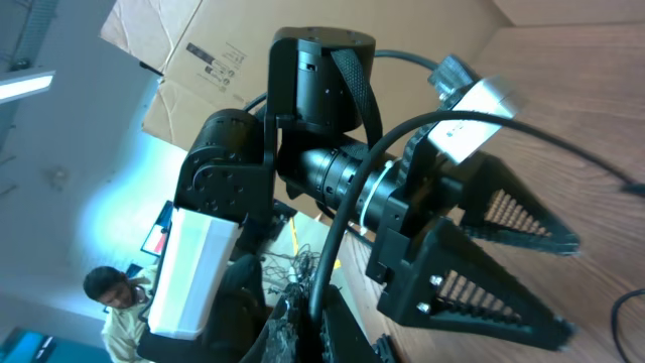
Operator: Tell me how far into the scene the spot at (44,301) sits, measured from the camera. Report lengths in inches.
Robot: ~185.4in
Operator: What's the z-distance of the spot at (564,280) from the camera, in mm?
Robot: ~472mm
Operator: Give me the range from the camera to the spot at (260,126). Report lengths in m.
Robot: ~0.268m
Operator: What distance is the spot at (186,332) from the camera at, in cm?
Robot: ~34.3cm
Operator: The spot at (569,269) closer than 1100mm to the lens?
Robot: yes
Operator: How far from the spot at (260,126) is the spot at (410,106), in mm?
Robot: ~770mm
